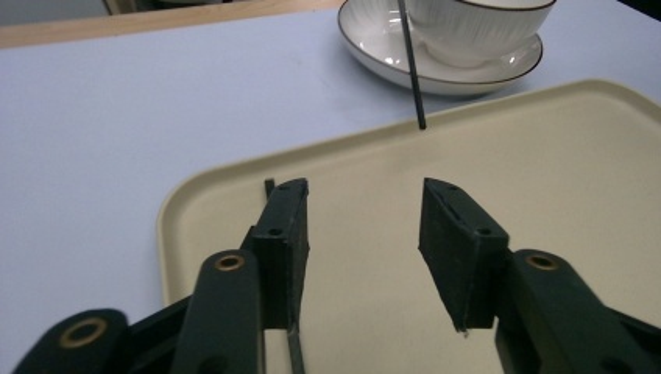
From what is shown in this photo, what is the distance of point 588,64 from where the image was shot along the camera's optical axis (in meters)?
0.333

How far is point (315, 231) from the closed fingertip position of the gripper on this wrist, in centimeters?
8.2

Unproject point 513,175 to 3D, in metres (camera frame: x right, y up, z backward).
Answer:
(0.124, 0.008, -0.229)

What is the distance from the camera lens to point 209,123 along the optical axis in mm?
249

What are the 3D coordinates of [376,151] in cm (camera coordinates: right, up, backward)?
(3.2, 2.4, -23.5)

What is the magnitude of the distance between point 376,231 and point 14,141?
25.1 centimetres

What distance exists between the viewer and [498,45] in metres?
0.258

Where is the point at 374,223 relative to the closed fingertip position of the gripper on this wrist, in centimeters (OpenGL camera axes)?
(1.6, -1.4, -8.4)

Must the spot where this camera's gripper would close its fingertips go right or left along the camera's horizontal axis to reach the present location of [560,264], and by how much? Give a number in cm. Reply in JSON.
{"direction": "right", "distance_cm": 3.6}

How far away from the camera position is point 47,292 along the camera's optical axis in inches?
6.50

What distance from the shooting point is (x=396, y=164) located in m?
0.229

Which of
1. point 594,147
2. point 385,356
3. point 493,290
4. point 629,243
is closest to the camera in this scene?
point 493,290

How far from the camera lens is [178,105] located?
0.261m

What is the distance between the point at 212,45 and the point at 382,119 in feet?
0.593

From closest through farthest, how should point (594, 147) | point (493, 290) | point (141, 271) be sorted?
point (493, 290)
point (141, 271)
point (594, 147)

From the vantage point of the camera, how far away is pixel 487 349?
0.514 feet

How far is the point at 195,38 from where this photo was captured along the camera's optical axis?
326mm

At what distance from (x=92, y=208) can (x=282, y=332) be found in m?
0.137

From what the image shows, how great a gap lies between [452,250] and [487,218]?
11mm

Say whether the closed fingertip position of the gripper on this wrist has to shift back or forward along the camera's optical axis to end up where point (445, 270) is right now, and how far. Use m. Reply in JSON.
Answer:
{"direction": "back", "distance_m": 0.026}

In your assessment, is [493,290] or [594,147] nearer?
[493,290]

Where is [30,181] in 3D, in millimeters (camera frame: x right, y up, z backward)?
(-186, 4, -208)

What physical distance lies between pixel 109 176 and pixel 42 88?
0.417 ft

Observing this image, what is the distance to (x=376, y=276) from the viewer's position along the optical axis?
177 mm

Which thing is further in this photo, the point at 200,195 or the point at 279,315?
the point at 200,195

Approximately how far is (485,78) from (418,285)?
0.668ft

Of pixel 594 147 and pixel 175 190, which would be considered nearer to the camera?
pixel 175 190
